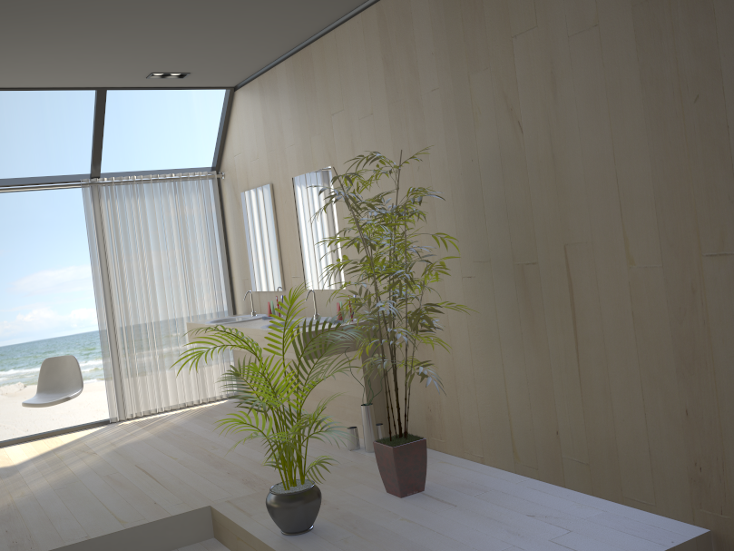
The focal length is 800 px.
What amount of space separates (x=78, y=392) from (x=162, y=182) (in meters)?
1.97

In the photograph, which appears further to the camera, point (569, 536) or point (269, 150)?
point (269, 150)

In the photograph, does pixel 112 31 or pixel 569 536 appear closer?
pixel 569 536

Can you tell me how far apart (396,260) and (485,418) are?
105 centimetres

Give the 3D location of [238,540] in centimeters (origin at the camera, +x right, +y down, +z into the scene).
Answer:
(-63, 129, 398)

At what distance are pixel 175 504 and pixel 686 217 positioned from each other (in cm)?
302

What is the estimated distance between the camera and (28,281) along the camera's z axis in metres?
16.1

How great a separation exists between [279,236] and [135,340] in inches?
65.6

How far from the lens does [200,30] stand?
5.09 m

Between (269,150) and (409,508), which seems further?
(269,150)

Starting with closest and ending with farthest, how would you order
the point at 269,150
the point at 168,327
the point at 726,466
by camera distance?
the point at 726,466 < the point at 269,150 < the point at 168,327

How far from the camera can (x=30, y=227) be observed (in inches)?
636

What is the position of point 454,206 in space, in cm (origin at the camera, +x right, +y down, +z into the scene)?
(48, -38, 438)

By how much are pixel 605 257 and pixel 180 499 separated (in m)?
2.65

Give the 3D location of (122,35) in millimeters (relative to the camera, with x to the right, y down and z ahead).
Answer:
(-1537, -1504, 5011)

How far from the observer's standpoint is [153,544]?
417 centimetres

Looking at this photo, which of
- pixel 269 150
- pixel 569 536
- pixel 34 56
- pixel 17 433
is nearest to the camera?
pixel 569 536

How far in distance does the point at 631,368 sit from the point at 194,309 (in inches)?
184

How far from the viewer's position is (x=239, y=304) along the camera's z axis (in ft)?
24.5

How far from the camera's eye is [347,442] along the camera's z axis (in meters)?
5.31

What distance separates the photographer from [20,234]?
1609 cm

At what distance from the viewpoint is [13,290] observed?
631 inches

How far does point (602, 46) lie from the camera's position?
3329 mm
